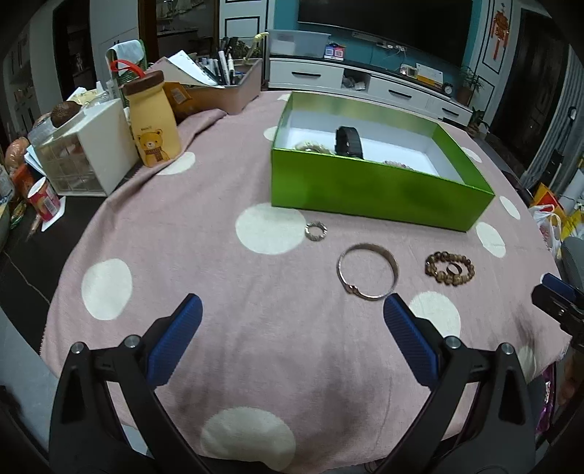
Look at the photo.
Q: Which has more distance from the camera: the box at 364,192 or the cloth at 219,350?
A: Ranking the cloth at 219,350 and the box at 364,192 by depth, the farther comes out as the box.
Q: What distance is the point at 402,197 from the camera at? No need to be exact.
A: In camera coordinates, the point at 402,197 has a depth of 22 cm.
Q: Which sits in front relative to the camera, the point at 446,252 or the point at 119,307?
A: In the comparison between the point at 446,252 and the point at 119,307, the closer to the camera is the point at 119,307.
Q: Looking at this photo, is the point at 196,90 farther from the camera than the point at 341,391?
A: yes
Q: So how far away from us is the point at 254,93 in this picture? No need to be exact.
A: The point at 254,93 lies at roughly 46 cm from the camera.
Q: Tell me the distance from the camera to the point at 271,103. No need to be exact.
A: From the look of it, the point at 271,103 is 46 cm from the camera.
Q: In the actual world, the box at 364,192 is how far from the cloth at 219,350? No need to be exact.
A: Between the box at 364,192 and the cloth at 219,350, the distance is 20 cm.
